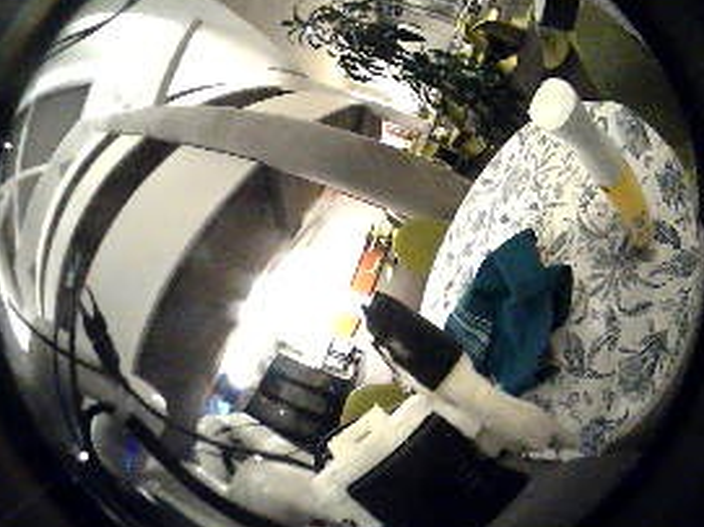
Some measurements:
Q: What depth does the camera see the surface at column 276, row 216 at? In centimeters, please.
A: 269.4 cm from the camera.
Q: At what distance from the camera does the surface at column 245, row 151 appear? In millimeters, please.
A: The depth is 1726 mm.
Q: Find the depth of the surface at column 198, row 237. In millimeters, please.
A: The depth is 1437 mm.
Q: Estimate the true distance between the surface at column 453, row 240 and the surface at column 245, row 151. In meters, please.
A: Around 2.117 m.
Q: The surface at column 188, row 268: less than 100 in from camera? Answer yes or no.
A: yes
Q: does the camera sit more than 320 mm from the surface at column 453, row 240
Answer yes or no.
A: yes
